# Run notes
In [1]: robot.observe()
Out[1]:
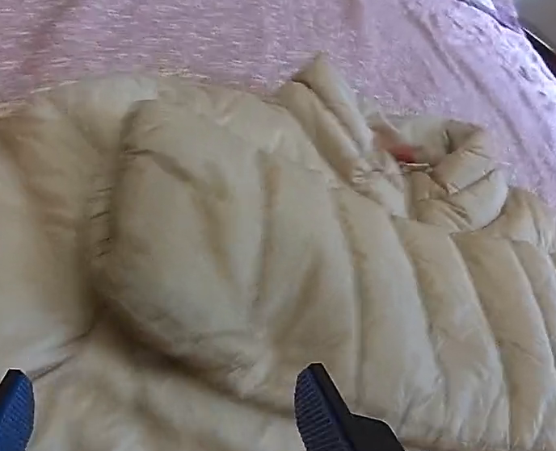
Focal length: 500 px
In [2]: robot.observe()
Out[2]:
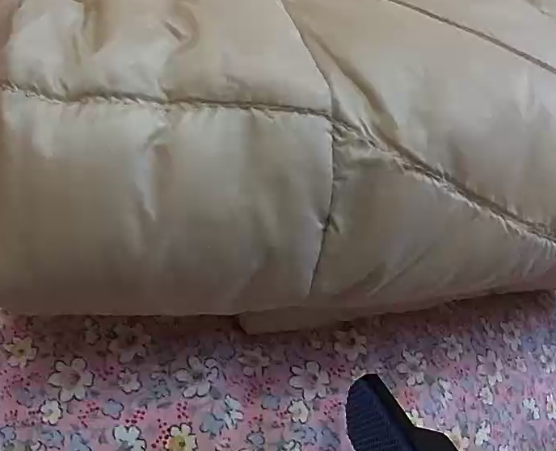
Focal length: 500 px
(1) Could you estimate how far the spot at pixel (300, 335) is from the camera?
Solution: about 163 mm
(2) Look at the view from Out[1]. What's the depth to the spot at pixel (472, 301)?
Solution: about 232 mm
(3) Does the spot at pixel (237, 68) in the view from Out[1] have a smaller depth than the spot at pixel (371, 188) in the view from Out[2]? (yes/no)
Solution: no
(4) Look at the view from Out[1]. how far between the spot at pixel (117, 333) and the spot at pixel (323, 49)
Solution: about 410 mm
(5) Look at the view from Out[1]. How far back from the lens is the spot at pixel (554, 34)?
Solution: about 2142 mm
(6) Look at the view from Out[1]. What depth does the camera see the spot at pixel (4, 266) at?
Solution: about 138 mm
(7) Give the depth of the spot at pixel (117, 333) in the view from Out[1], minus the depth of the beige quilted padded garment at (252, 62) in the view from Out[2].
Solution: 54 mm
